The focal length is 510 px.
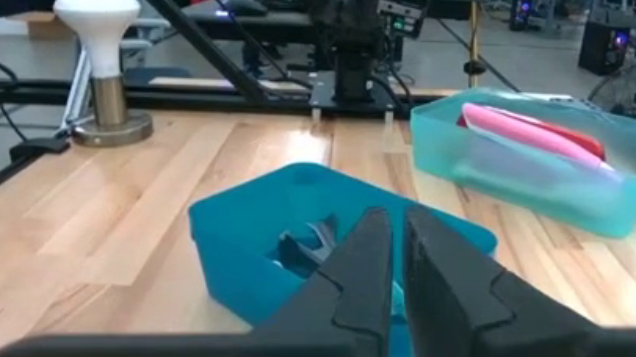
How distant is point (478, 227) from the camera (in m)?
0.34

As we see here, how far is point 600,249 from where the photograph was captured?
43.6 centimetres

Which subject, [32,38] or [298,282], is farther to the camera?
[32,38]

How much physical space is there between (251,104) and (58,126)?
260mm

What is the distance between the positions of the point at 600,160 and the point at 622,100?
2.42 metres

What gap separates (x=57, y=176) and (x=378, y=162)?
35.4 centimetres

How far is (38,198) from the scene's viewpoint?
0.51 m

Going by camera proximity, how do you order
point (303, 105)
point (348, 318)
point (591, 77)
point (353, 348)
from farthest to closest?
1. point (591, 77)
2. point (303, 105)
3. point (348, 318)
4. point (353, 348)

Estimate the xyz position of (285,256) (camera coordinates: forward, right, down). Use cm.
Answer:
(40.7, -2.4, 6.0)

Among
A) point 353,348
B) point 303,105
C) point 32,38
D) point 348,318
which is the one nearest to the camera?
point 353,348

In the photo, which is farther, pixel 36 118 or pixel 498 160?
pixel 36 118

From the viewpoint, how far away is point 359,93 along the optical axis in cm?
74.2

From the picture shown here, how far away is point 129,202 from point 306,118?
0.32 m

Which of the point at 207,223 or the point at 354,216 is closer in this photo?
the point at 207,223

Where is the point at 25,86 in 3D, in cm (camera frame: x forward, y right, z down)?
(79.2, -44.5, -14.2)

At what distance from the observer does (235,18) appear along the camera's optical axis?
1.22 metres

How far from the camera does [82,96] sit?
673 mm

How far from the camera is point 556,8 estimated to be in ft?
16.82

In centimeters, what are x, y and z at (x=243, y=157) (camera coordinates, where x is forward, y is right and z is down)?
(61.1, -8.7, -2.6)

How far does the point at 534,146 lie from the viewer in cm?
49.8

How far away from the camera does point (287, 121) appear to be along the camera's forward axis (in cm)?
73.3

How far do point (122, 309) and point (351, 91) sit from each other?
0.47 m

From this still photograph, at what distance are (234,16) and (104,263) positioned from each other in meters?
0.93
